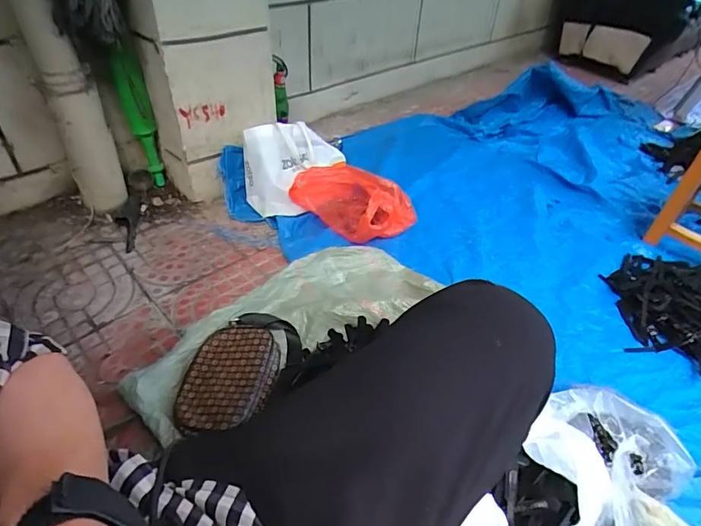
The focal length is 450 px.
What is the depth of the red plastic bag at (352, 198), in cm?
126.0
